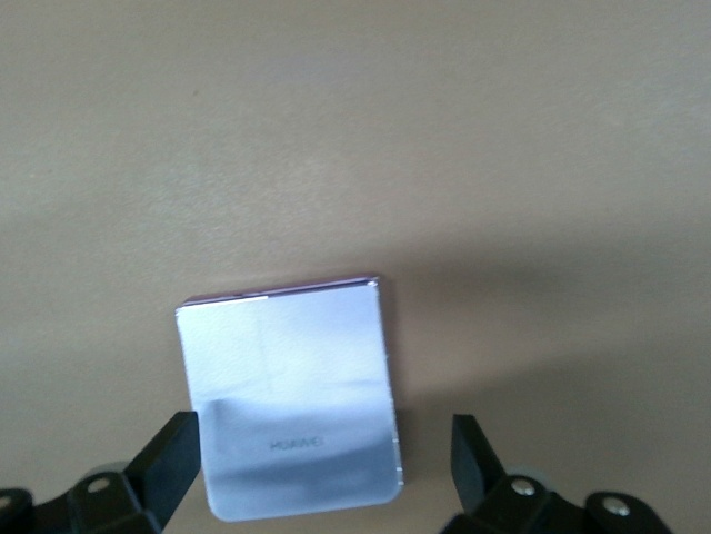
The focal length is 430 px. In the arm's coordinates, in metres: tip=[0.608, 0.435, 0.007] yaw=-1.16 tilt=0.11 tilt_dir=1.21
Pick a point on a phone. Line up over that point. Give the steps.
Phone: pixel (289, 401)
Going straight down, the gripper lands at: (330, 425)
Offset right in the picture ≈ -0.014 m
Offset up in the picture ≈ 0.010 m
Picture right, in the arm's axes = (cos(yaw), sin(yaw)) = (cos(-1.16), sin(-1.16)) = (0.399, -0.917)
Picture up, in the arm's axes = (-sin(yaw), cos(yaw)) = (0.917, 0.399)
Move = offset right · picture right + offset up · picture up = -0.014 · (0.399, -0.917) + 0.010 · (0.917, 0.399) = (0.004, 0.017) m
Goal = tip + move = (0.608, 0.435) + (0.004, 0.017) = (0.612, 0.452) m
Distance to move = √(0.004² + 0.017²) = 0.017 m
Lined up to begin with (within 0.02 m)? 0.017 < 0.02, so yes
